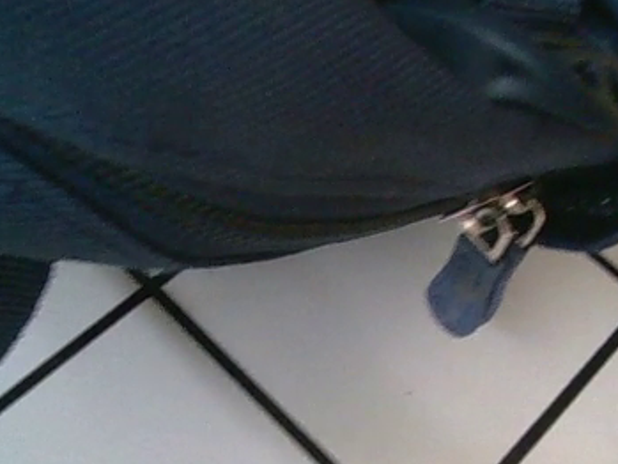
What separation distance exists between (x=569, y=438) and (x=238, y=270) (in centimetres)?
9.9

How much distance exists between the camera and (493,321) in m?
0.191

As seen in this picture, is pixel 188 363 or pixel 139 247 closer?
pixel 139 247

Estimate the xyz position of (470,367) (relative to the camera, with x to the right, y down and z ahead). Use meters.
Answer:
(0.043, 0.036, 0.183)

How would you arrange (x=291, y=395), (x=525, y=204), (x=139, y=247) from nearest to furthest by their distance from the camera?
(x=139, y=247) → (x=525, y=204) → (x=291, y=395)

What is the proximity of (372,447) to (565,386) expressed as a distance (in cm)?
5.6

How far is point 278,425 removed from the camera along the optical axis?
0.567 ft

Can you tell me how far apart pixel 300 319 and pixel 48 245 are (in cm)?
10.5

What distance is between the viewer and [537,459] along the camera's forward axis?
0.171m

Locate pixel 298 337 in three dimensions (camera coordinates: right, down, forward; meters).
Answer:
(-0.003, 0.028, 0.185)

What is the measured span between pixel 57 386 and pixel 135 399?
20 millimetres

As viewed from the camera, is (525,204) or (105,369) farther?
(105,369)

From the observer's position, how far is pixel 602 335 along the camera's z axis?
190 mm

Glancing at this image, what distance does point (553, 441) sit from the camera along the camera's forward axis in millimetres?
174

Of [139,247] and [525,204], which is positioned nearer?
[139,247]

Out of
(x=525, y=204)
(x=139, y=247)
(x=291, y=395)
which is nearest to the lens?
(x=139, y=247)

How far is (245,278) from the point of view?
194 millimetres

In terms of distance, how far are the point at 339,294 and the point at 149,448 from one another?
0.064 metres

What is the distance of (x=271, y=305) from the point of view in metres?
0.190

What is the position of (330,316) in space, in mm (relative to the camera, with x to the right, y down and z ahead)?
(6, 23, 189)

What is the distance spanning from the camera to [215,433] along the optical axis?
0.171 metres

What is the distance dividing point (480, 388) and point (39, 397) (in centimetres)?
11.3

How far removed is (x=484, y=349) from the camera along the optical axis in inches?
7.33
